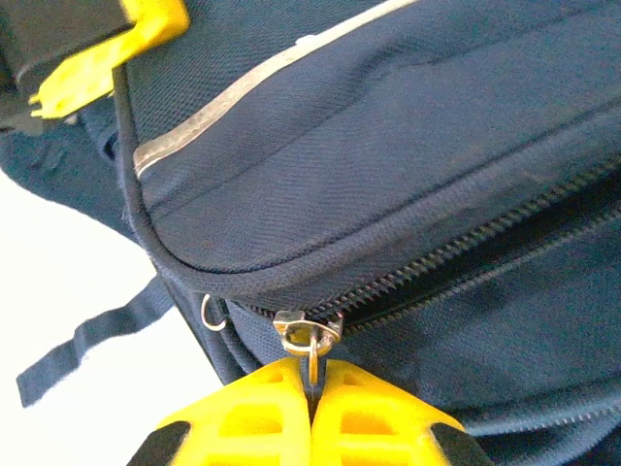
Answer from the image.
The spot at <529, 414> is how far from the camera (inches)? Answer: Roughly 3.5 in from the viewpoint.
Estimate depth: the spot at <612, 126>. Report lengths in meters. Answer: Roughly 0.077 m.
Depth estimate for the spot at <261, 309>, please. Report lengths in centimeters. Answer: Around 8.3 cm.
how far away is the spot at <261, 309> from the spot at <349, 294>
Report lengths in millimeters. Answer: 19 mm or so.
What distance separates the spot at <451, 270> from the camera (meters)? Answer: 0.083 m from the camera.
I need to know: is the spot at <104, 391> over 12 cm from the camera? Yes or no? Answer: yes
